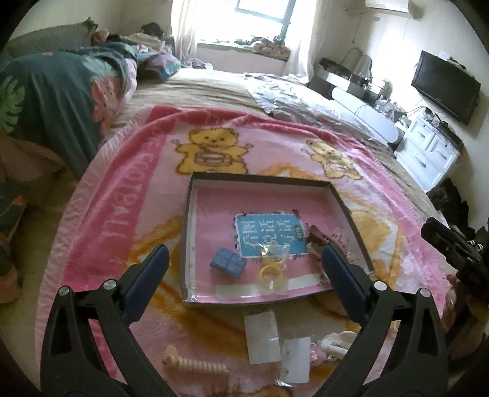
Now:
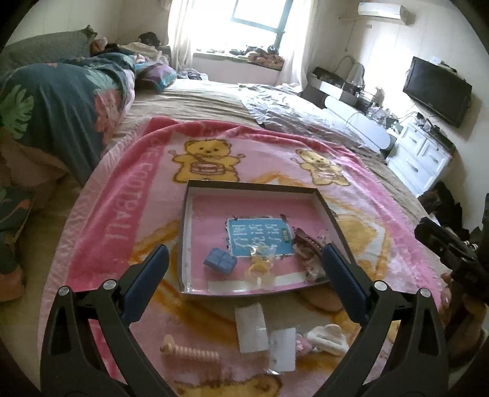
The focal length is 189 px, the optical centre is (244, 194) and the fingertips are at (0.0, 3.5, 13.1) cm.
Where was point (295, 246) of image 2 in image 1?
[310, 246]
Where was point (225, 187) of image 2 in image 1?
[232, 179]
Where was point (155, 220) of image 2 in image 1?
[156, 215]
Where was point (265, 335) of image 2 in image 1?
[277, 345]
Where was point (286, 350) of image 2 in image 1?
[299, 360]
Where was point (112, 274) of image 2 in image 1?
[109, 276]
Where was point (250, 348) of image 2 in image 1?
[260, 359]
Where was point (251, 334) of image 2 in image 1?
[262, 344]
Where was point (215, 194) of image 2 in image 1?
[222, 187]
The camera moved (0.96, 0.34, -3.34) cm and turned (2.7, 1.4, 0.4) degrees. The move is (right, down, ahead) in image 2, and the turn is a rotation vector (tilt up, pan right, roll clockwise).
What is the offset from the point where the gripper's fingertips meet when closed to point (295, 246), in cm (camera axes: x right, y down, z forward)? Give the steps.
Match in image 1: (310, 246)
Lens distortion: too large to triangulate
Estimated depth ≈ 31.8 cm
Right of the camera ≈ 9.2 cm
Down from the camera ≈ 9.3 cm
From the fingertips = (right, down, depth) - fingertips = (9.2, 9.3, 31.8) - (0.0, 3.5, 13.1) = (9.2, 5.8, 18.7) cm
Would closing now pinch that exact spot? no
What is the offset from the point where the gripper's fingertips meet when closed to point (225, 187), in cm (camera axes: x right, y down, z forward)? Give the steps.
Match in image 1: (232, 179)
Lens distortion: small
Corrected for the turn = (232, 179) rotated by (-2.7, -1.4, -0.4) degrees = (227, 188)
Disparity in x = 227 - 225 = 2 px, too small to triangulate
Estimated depth ≈ 38.5 cm
Right of the camera = (x - centre x) · depth / focal length = (225 - 244) · 38.5 / 189 = -3.9 cm
Down from the camera = (y - centre y) · depth / focal length = (187 - 194) · 38.5 / 189 = -1.4 cm
From the fingertips = (right, down, depth) - fingertips = (-3.9, -1.4, 38.5) - (0.0, 3.5, 13.1) = (-3.9, -4.9, 25.4) cm
Would closing now pinch that exact spot? no
